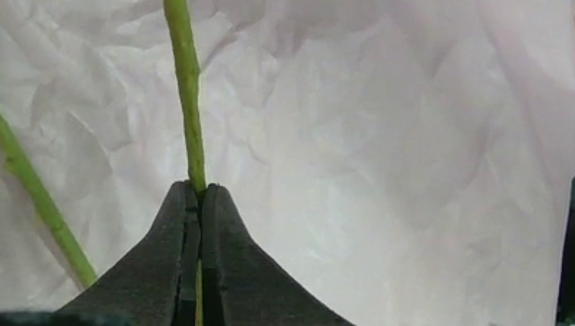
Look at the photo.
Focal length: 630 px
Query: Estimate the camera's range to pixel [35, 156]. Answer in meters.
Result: 0.174
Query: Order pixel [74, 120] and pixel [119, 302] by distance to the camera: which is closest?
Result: pixel [119, 302]
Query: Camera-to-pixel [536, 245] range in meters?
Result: 0.298
